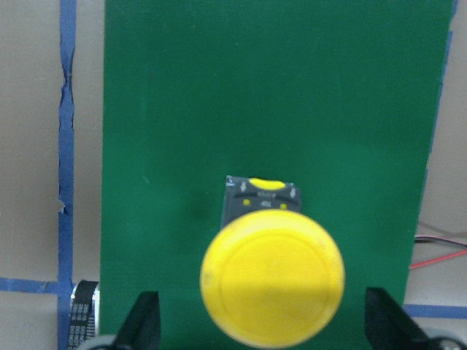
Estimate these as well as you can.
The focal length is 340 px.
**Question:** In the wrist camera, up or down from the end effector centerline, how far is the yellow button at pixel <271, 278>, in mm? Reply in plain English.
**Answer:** For the arm to point straight at the yellow button at pixel <271, 278>, its up/down shift in the gripper's own frame is 21 millimetres up.

